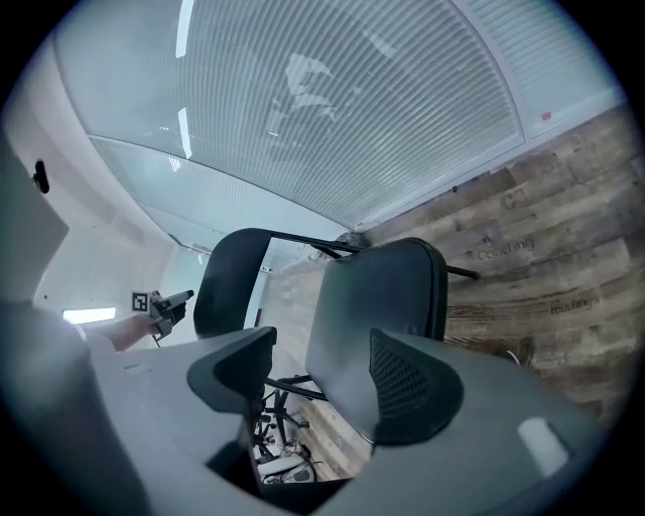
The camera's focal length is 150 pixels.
Input: What's the distance between pixel x=348, y=154 and pixel x=316, y=257?
A. 1881 millimetres
B. 1231 millimetres
Output: B. 1231 millimetres
Input: From this vantage point, how far off is pixel x=221, y=183?
A. 275 millimetres
B. 485 millimetres
C. 856 millimetres
Output: C. 856 millimetres
Input: What's the distance from my viewpoint to pixel x=379, y=214?
A. 458 millimetres
B. 919 millimetres
Output: B. 919 millimetres
